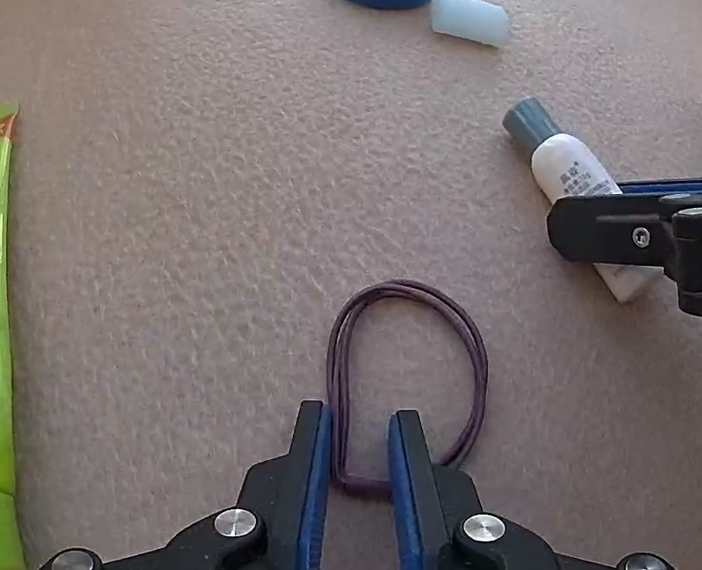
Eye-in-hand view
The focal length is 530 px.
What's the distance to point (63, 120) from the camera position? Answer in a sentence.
It's roughly 6.2 inches from the lens.

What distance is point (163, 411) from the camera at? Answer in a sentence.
It's 4.9 inches away.

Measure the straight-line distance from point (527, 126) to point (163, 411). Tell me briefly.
About 5.6 inches, straight-line.

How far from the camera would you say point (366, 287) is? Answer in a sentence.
The depth is 5.7 inches.

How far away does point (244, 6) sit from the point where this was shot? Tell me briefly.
Roughly 7.5 inches from the viewpoint.

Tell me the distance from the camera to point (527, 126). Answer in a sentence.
Point (527, 126) sits about 6.5 inches away.

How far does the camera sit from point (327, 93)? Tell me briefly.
Looks like 6.8 inches.

